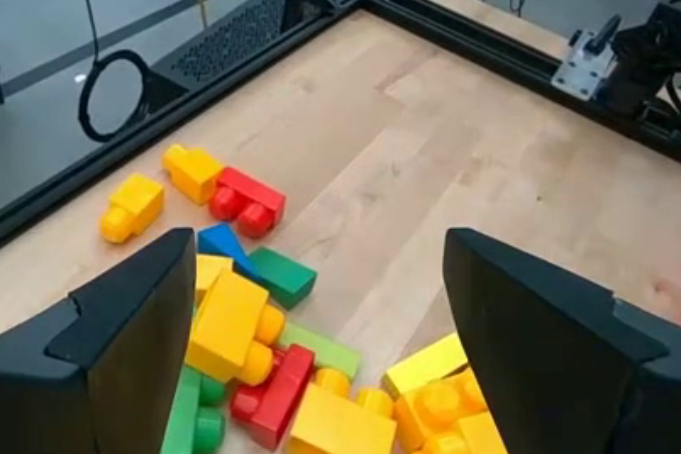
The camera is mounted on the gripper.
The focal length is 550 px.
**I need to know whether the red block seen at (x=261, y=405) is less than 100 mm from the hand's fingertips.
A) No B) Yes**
A

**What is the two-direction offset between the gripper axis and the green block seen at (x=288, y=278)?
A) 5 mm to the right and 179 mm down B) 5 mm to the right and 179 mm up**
A

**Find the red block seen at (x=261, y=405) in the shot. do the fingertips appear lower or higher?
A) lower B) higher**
B

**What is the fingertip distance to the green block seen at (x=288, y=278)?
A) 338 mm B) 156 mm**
A

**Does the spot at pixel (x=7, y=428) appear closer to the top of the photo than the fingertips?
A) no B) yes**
A

